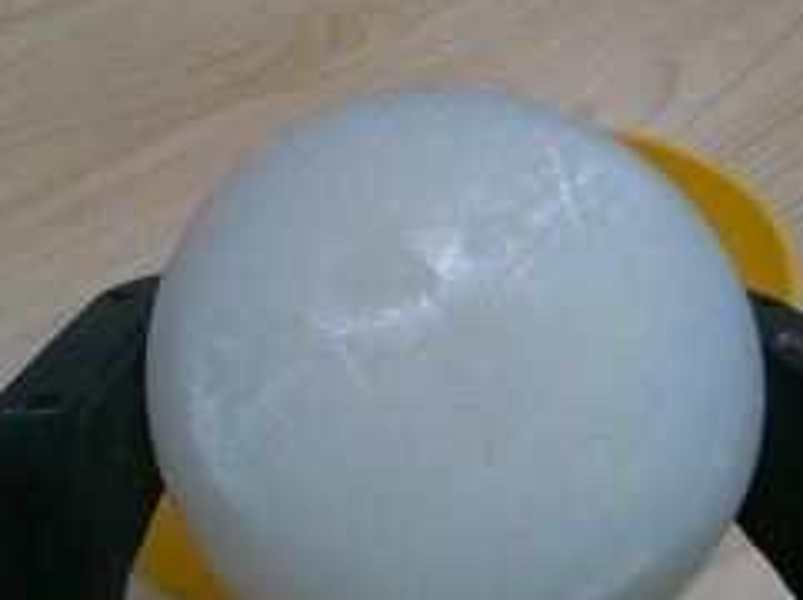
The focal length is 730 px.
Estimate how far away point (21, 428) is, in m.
0.066
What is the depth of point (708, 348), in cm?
7.1
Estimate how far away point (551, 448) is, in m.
0.066
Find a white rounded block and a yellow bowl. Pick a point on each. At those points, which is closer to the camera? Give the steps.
White rounded block: pixel (454, 361), depth: about 6.9 cm
Yellow bowl: pixel (731, 205), depth: about 13.5 cm
Depths: 6.9 < 13.5
Answer: white rounded block
